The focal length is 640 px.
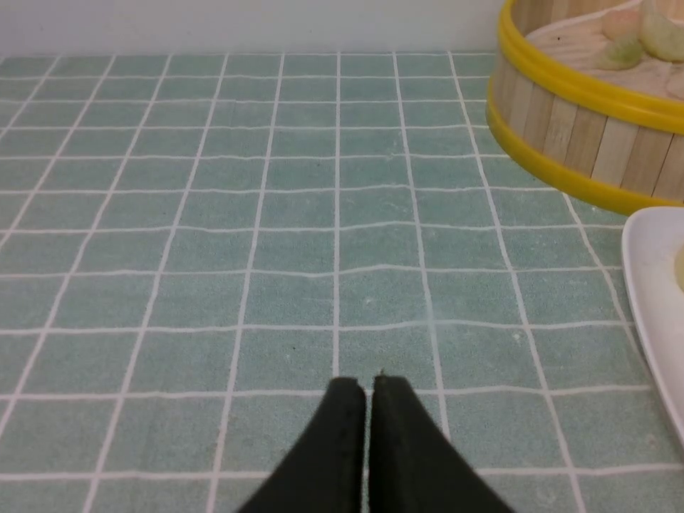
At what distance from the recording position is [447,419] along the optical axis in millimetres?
276

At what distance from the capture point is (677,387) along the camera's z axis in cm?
27.4

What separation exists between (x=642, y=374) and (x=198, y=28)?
43.4cm

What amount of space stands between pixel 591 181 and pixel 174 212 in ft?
0.82

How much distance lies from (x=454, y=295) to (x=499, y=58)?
0.19 meters

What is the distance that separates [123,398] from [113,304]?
0.203 ft

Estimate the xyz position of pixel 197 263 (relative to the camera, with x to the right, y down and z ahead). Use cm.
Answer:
(-7.9, 0.4, 35.4)

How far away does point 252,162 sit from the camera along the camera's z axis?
43.0 cm

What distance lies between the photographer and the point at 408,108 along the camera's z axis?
48.2cm

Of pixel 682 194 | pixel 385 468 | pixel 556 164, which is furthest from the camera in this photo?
pixel 556 164

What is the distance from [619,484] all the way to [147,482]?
0.612 feet

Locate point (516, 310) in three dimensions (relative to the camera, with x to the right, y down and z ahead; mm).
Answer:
(88, 27, 324)

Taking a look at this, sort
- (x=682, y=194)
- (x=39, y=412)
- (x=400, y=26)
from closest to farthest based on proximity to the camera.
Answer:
(x=39, y=412) < (x=682, y=194) < (x=400, y=26)

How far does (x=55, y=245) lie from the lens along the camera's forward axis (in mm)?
367

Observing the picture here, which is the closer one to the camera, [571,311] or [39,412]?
[39,412]

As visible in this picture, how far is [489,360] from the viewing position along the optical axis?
0.30 meters

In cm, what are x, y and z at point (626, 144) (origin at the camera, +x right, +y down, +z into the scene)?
(15.7, -6.2, 35.4)

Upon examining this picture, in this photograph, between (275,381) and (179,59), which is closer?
(275,381)

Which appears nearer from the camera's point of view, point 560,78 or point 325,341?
point 325,341

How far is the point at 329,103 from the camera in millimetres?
489

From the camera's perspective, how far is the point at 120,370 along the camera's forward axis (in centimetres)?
29.9

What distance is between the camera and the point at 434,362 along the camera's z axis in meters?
0.30

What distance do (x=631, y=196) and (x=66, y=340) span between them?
0.31 meters
